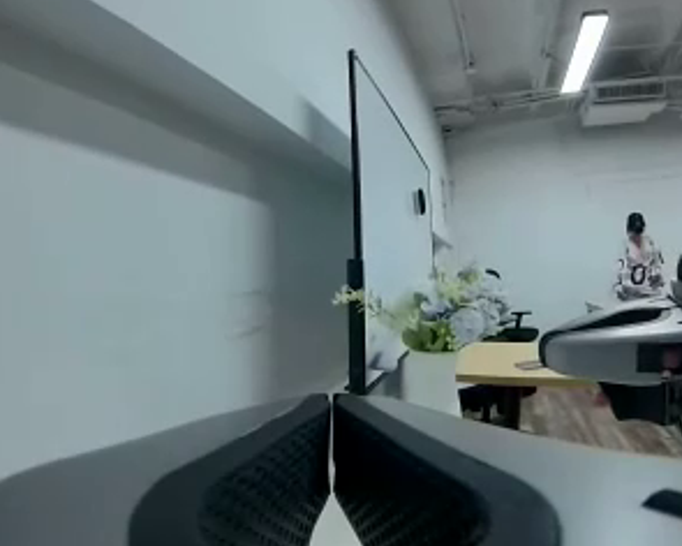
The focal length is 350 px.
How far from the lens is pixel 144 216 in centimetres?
62.3

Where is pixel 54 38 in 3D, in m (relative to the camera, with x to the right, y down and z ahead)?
(-0.464, -0.362, 0.379)

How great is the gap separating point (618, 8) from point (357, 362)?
361.3cm

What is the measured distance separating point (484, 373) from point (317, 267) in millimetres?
736

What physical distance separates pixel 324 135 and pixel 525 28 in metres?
2.81

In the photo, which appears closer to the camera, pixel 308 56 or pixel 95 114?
pixel 95 114

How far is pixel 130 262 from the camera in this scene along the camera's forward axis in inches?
23.57

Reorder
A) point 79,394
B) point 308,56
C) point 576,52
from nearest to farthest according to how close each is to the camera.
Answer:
point 79,394 < point 308,56 < point 576,52

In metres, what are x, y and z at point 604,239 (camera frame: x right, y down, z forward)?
(3.090, -0.300, 3.569)

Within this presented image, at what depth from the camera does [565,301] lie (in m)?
3.74

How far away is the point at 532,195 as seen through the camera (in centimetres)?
387.8

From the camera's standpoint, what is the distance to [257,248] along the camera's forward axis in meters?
0.95

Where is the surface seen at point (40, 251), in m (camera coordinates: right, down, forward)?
(-0.466, -0.019, 0.440)

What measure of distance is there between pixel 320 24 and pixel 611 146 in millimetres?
4239

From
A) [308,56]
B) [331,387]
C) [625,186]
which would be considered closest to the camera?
[308,56]

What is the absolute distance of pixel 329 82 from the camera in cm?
106.2

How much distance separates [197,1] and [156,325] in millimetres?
649

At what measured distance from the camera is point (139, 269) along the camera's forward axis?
0.62 metres

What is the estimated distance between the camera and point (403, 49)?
2309 mm

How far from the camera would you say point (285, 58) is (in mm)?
812

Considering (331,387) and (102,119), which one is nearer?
(102,119)

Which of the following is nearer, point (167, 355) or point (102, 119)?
point (102, 119)

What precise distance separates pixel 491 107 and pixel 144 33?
4120 mm
